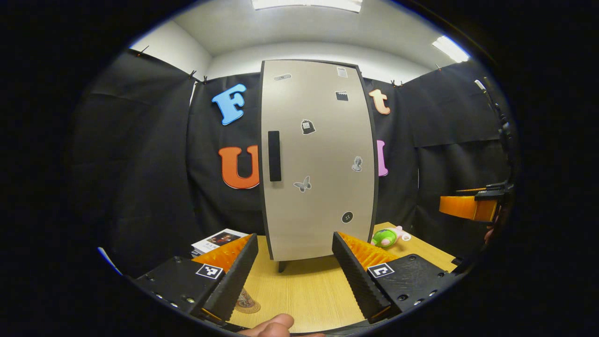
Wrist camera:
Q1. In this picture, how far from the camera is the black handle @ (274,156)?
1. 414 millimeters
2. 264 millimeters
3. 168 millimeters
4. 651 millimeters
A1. 1

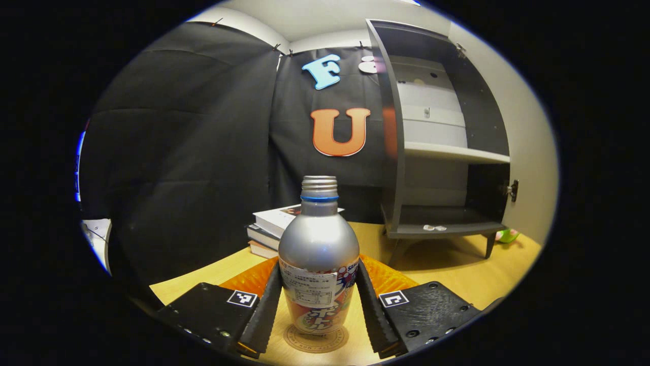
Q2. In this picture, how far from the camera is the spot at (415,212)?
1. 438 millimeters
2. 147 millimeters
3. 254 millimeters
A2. 1

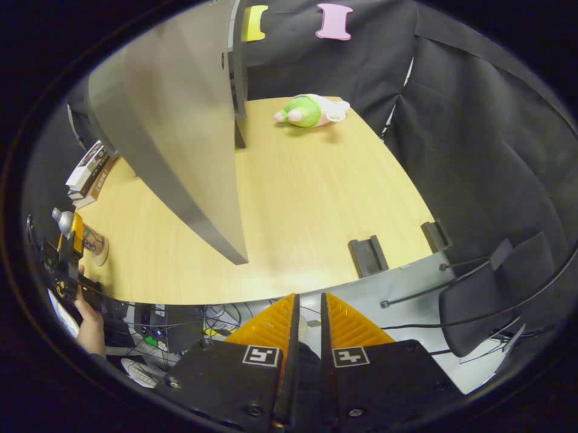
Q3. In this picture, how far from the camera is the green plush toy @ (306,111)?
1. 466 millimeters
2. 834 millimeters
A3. 1

